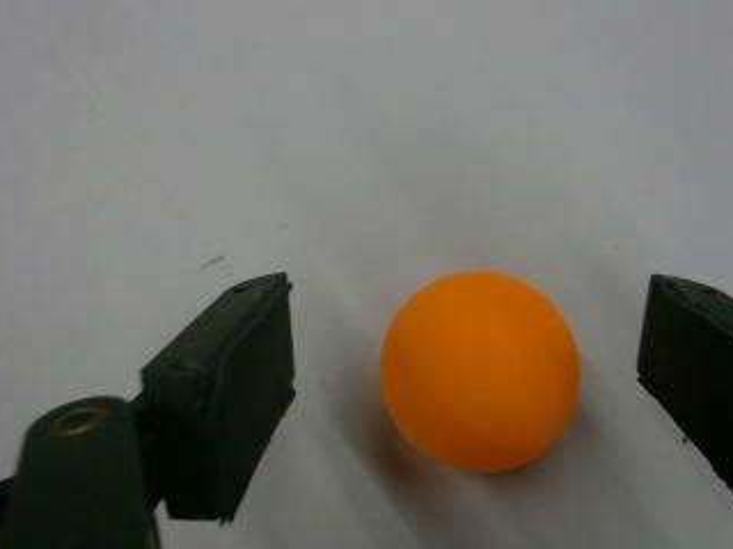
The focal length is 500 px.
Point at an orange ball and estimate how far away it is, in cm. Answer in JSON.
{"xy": [482, 371], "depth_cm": 8.7}
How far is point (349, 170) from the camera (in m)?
0.138
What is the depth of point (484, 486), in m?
0.112
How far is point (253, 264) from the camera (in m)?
0.127
